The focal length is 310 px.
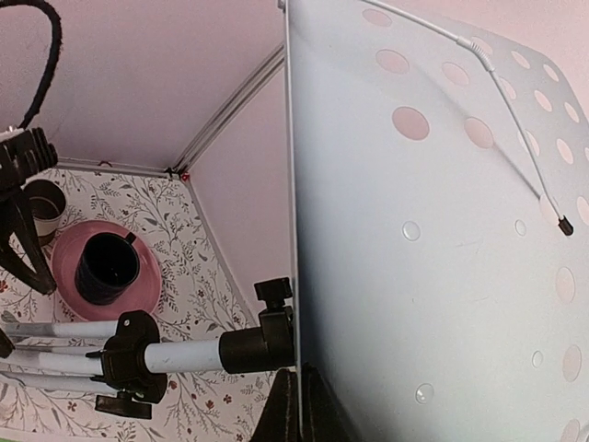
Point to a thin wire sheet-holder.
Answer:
(479, 55)

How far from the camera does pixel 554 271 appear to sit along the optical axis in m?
0.12

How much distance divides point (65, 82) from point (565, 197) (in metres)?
0.68

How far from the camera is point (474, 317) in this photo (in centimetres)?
11.1

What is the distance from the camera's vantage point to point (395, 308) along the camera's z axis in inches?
4.25

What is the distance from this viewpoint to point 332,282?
0.354 feet

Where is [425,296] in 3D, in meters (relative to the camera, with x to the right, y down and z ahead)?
(0.050, 0.030, 0.111)

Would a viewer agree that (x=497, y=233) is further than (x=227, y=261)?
No

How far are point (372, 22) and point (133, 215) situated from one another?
0.56 meters

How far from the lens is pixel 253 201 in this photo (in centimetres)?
67.8

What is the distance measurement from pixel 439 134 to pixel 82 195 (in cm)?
59.4

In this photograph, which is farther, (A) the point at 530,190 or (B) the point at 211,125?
(B) the point at 211,125

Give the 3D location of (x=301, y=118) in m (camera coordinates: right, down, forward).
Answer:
(0.002, -0.043, 0.130)

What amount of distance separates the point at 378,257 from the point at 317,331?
0.117 feet

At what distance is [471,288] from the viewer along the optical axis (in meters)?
0.12

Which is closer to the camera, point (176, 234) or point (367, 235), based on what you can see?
point (367, 235)

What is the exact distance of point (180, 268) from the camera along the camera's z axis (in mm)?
594

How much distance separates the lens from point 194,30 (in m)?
0.48
